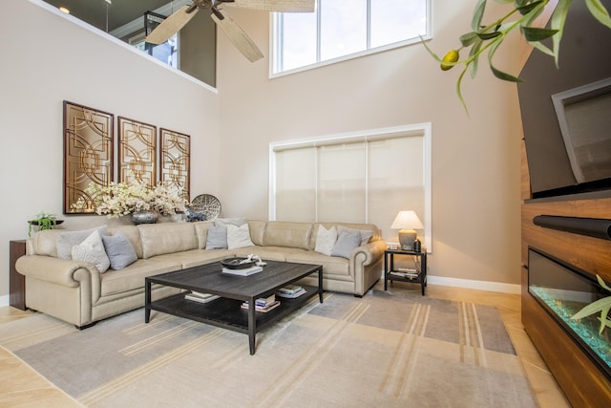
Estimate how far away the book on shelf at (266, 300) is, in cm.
257.2
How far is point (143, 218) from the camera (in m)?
3.94
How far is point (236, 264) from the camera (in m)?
2.84
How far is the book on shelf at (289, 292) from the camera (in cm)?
286.9
